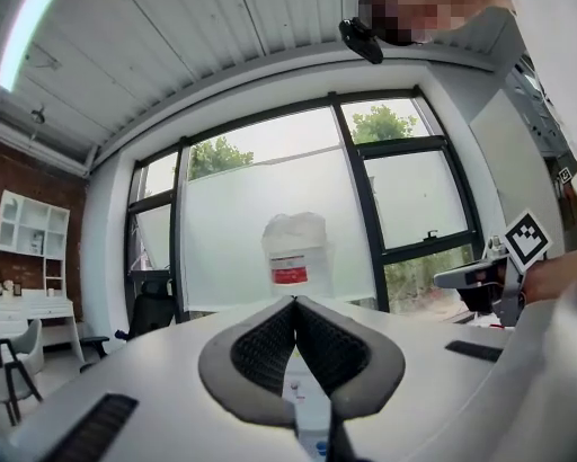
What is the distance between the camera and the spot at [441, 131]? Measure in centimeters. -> 103.4 cm
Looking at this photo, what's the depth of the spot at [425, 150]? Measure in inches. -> 43.0 in
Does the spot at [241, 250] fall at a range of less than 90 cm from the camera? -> Nope
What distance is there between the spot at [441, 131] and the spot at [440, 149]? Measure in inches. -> 7.3 in
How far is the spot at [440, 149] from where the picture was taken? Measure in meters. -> 1.060 m
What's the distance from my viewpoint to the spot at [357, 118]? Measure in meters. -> 1.286 m
